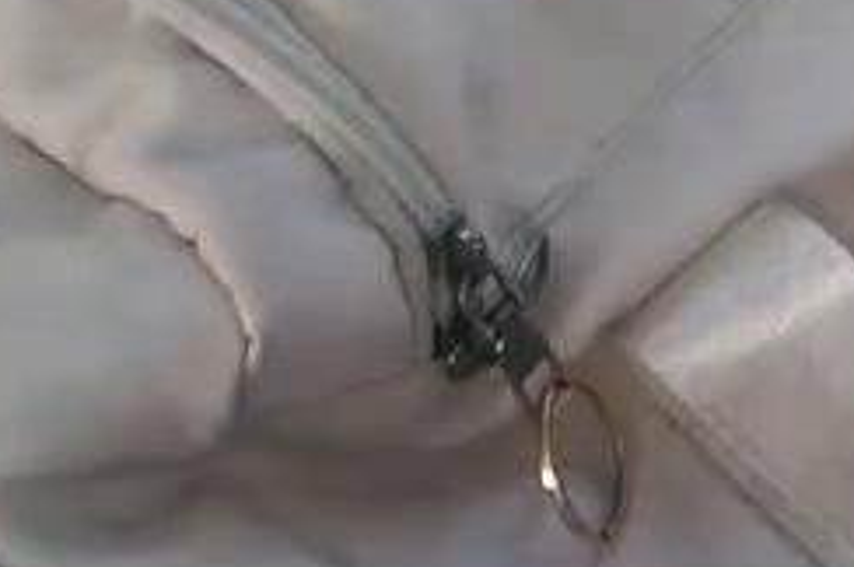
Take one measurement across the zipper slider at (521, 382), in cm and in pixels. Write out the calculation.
Physical size ≈ 5.8 cm
Endpoints: (458, 219), (582, 539)
Apparent size = √((582 − 458)² + (539 − 219)²) = 343 px
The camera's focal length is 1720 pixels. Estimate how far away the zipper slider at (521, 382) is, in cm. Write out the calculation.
Distance = focal length × physical size ÷ apparent size = 1720 × 5.8 ÷ 343 = 29.1 cm
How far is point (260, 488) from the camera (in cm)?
26.4
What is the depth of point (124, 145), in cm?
25.8
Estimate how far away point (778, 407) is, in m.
0.298
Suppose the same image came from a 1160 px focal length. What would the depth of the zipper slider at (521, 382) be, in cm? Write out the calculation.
Distance = focal length × physical size ÷ apparent size = 1160 × 5.8 ÷ 343 = 19.6 cm
